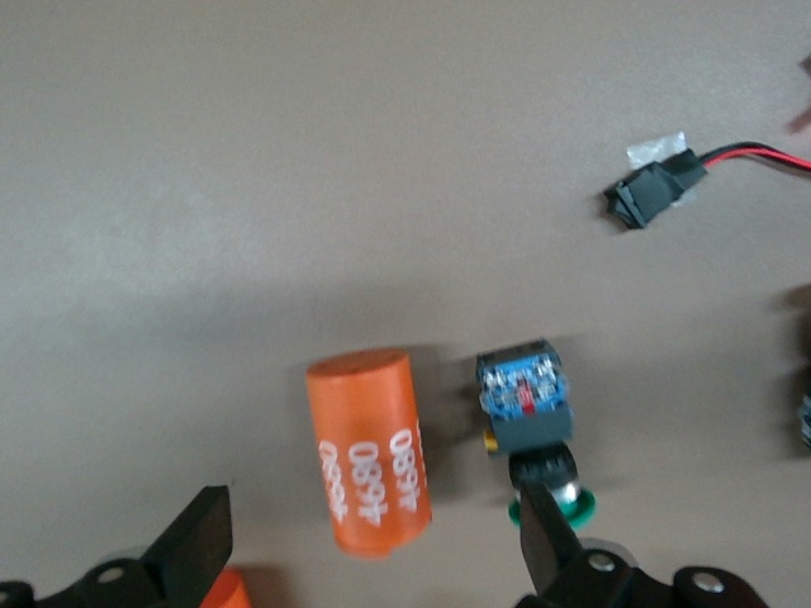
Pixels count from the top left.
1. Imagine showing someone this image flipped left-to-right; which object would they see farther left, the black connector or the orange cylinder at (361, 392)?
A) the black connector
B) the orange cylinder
A
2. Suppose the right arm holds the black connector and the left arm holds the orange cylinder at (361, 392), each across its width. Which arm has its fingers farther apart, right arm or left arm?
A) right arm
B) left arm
B
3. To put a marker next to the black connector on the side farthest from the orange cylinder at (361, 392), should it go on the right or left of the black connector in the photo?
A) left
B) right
B
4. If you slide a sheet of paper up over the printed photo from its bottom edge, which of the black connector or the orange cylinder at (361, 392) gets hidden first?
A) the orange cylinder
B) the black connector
A
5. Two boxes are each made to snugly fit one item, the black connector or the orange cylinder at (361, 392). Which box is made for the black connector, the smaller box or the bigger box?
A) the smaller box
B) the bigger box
A
